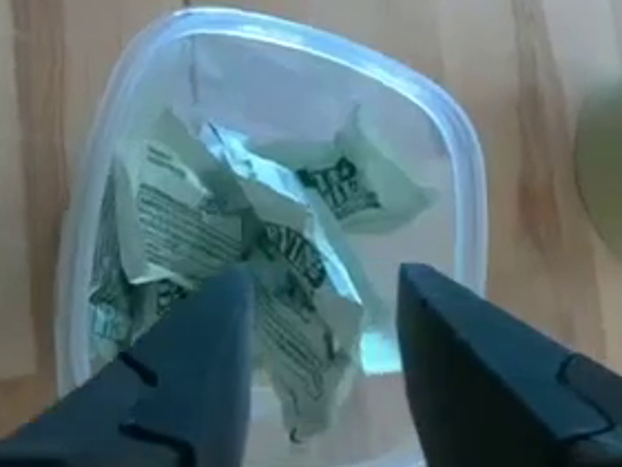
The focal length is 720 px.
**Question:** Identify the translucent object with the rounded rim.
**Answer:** It is a clear plastic container.

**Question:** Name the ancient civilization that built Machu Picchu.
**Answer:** The Inca civilization built Machu Picchu.

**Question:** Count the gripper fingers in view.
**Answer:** Two

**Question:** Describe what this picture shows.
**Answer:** A dark two-fingered gripper reaches over a clear plastic container holding several pale green printed packets on a wooden surface.

**Question:** What is the direct line distance between the point at (441,297) and the point at (271,251)?
**Answer:** 53 mm

